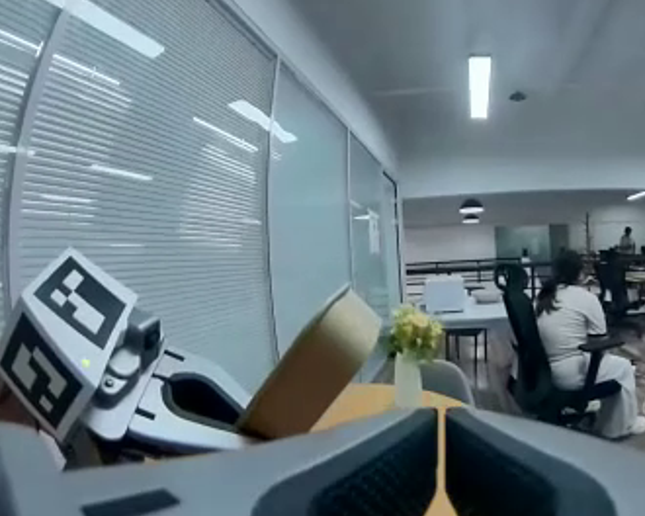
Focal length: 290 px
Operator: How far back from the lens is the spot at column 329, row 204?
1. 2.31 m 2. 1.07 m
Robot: 1.
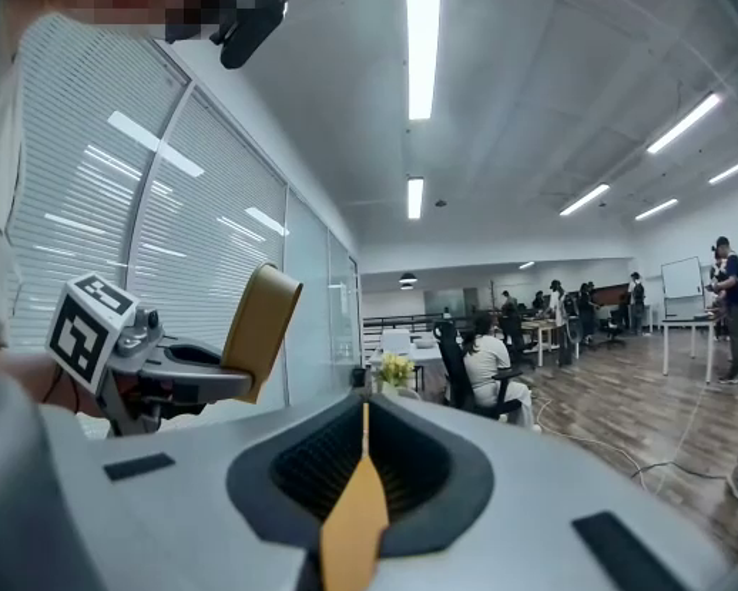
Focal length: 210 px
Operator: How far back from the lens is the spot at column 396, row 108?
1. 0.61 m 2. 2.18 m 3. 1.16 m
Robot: 2.
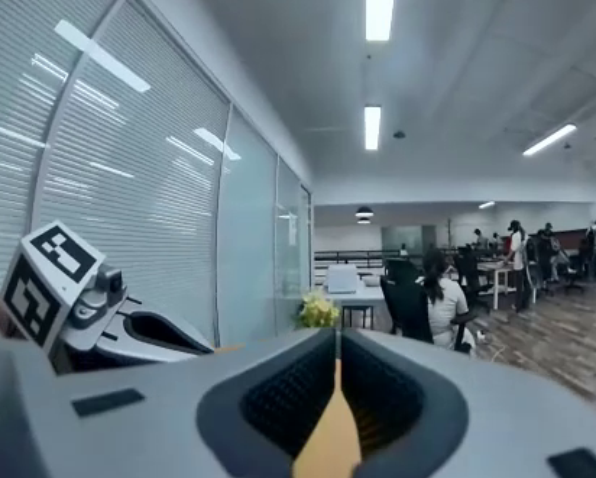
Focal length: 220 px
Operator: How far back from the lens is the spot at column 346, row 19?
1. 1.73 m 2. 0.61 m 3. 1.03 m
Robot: 1.
